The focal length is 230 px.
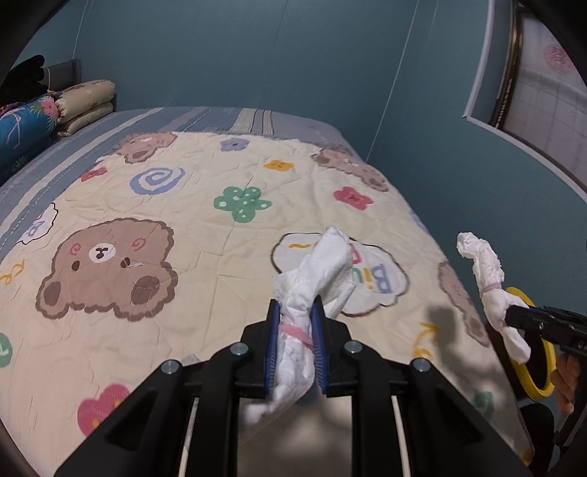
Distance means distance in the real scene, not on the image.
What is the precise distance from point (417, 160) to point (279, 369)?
1.254 meters

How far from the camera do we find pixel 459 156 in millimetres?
703

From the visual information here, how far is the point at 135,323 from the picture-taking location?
0.615ft

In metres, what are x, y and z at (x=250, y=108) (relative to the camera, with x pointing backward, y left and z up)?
(-1.325, 0.295, 0.980)

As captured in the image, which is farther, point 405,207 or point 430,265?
point 405,207

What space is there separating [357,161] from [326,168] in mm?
172

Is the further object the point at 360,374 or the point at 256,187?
the point at 256,187

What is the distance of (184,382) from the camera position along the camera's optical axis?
6.4 cm

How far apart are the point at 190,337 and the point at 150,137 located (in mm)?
618

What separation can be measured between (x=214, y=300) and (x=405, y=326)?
0.234 m

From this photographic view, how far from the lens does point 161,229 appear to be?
291 millimetres

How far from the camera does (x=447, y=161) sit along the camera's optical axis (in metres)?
0.782

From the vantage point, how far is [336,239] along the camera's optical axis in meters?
0.132

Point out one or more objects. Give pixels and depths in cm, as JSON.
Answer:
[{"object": "quilt", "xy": [183, 206], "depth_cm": 33.6}]

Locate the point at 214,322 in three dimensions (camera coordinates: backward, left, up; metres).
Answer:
(-0.217, 0.083, -0.076)

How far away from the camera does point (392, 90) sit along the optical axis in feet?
3.990

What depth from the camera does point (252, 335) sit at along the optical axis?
0.298 feet
